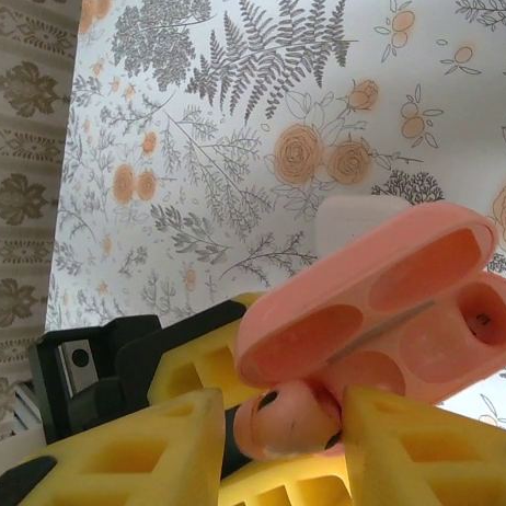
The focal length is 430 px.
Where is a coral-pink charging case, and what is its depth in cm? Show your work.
Pixel: (400, 313)
Edge pixels: (264, 387), (486, 272)
Apparent size = √((486 - 264)² + (387 - 272)²) = 250 px
Physical size ≈ 5.5 cm
Depth = focal length × physical size / apparent size = 430 × 5.5 / 250 = 9.5 cm
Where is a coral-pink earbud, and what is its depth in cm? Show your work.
Pixel: (295, 418)
Edge pixels: (283, 384), (290, 454)
Apparent size = √((290 - 283)² + (454 - 384)²) = 70 px
Physical size ≈ 1.4 cm
Depth = focal length × physical size / apparent size = 430 × 1.4 / 70 = 8.6 cm
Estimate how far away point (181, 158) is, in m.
0.365
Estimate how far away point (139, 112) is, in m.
0.407
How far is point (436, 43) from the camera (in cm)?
22.6
